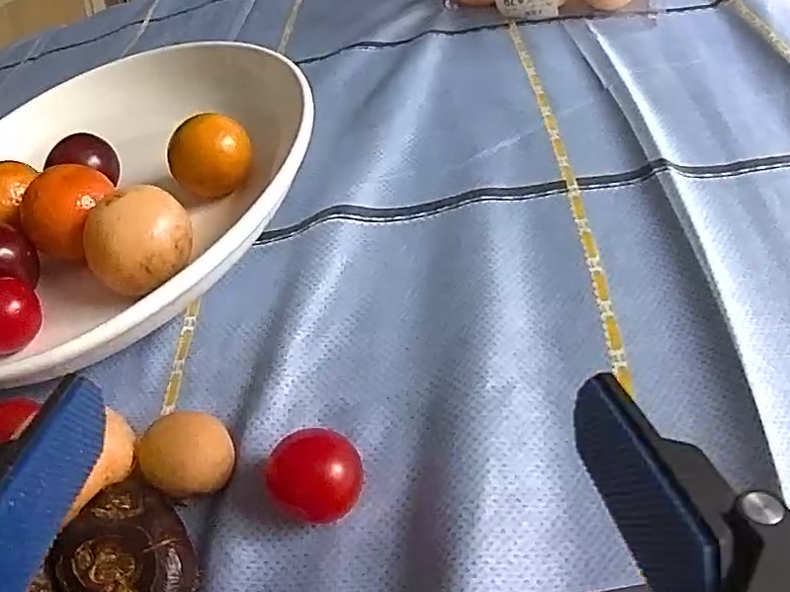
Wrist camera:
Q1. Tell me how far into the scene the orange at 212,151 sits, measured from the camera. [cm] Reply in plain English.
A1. In this image, the depth of the orange at 212,151 is roughly 25.8 centimeters.

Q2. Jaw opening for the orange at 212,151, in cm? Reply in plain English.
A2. The estimated width of the orange at 212,151 is 3.8 centimeters.

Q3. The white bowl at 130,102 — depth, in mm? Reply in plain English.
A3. The white bowl at 130,102 lies at roughly 368 millimeters from the camera.

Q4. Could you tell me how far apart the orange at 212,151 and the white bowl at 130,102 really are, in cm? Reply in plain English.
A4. Straight-line distance, the orange at 212,151 to the white bowl at 130,102: 14.2 centimeters.

